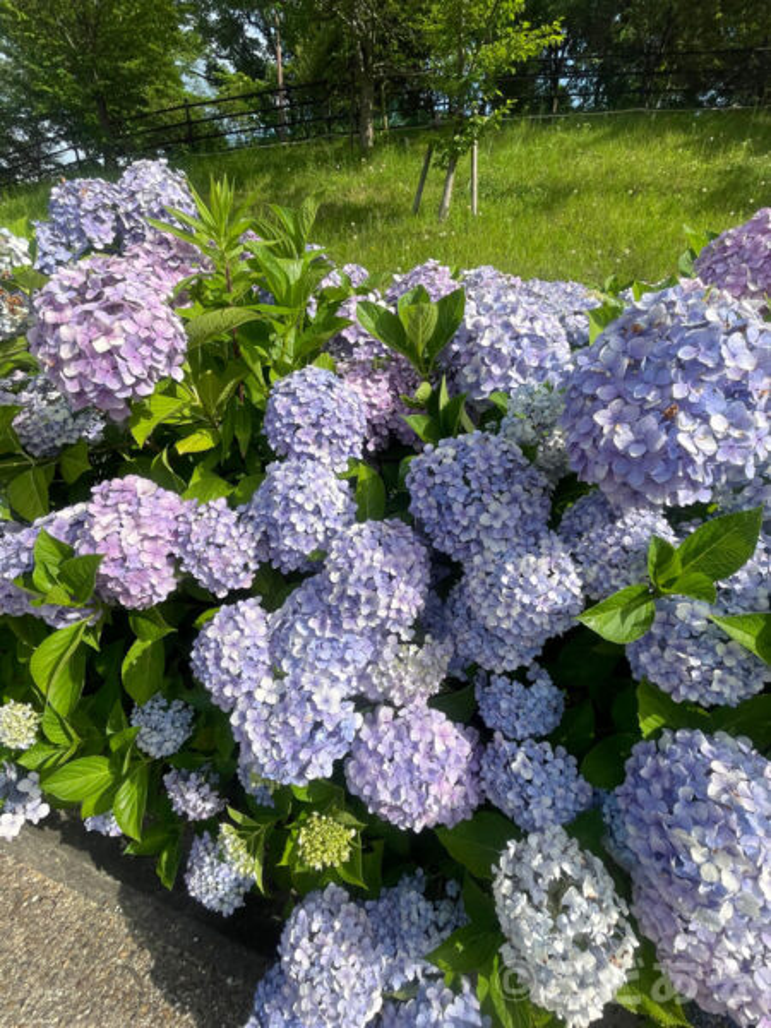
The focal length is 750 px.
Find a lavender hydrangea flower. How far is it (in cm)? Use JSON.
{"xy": [105, 334], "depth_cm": 89.4}
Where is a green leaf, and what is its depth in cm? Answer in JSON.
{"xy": [722, 545], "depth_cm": 78.8}
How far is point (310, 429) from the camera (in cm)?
96.8
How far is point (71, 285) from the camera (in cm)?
91.8
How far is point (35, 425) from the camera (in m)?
1.090
